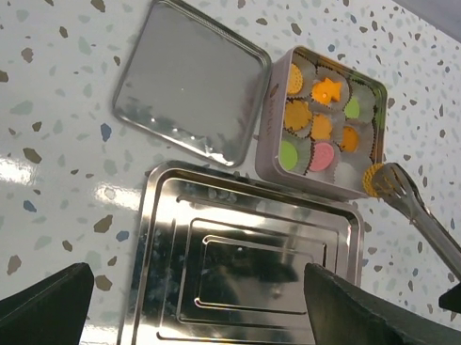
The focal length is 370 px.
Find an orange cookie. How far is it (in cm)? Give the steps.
Location: (297, 115)
Edge pixels: (295, 131), (300, 100)
Span in pixels = sqrt((300 - 295)^2 + (131 - 100)^2) = 31 px
Real span: about 4.2 cm
Distance = focal length * real span / span in pixels = 370 * 4.2 / 31 = 50.1 cm
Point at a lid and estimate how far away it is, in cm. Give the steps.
Location: (193, 85)
Edge pixels: (133, 53), (260, 105)
Span in pixels = sqrt((260 - 133)^2 + (105 - 53)^2) = 137 px
Real span: about 18.4 cm
Distance = focal length * real span / span in pixels = 370 * 18.4 / 137 = 49.7 cm
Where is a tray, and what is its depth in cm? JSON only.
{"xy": [228, 243], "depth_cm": 48.3}
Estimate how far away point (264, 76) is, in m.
0.530
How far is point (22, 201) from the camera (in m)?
0.388
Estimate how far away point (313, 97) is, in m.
0.540
